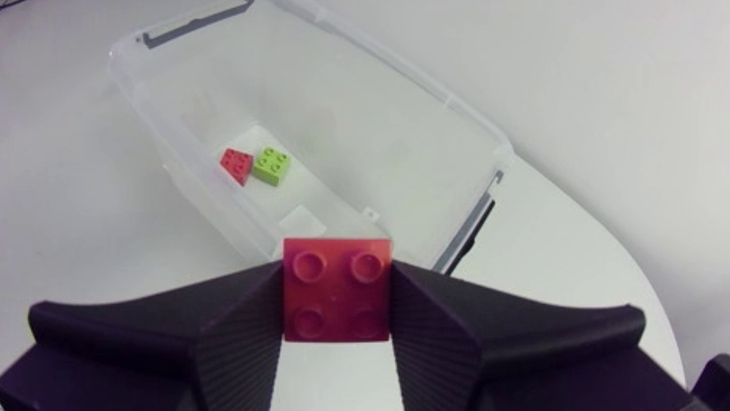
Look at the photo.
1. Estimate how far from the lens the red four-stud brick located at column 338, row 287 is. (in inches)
3.9in
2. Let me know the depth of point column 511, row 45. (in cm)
44.2cm
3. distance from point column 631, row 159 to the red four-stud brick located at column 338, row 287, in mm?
554mm
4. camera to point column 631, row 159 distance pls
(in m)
0.439m
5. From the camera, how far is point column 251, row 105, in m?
0.389m
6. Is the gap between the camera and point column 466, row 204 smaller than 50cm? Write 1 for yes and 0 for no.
1
